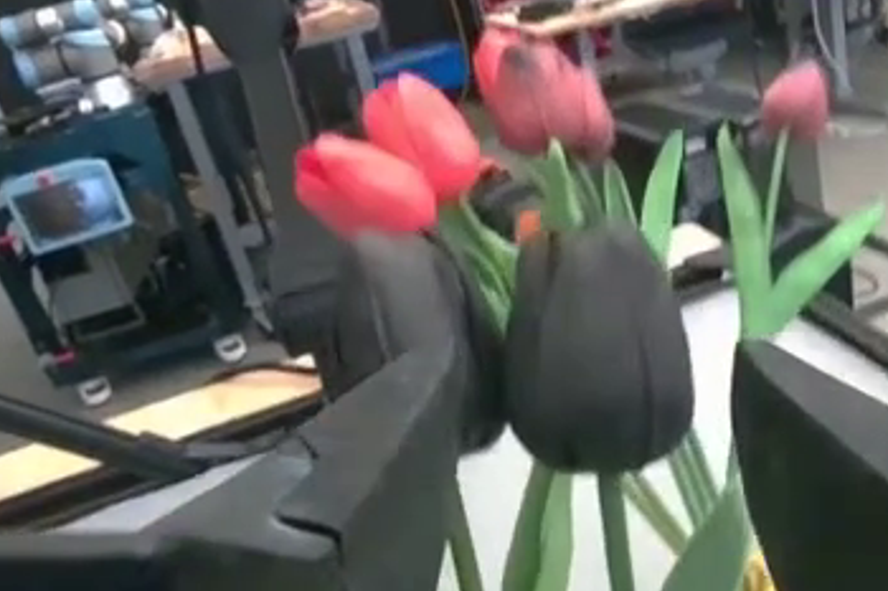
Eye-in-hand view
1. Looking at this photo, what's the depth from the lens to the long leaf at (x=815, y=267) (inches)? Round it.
14 in
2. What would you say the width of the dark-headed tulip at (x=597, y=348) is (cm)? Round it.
3 cm
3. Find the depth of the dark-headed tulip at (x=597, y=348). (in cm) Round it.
13 cm
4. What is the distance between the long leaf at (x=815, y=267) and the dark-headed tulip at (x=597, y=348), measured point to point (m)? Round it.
0.25 m
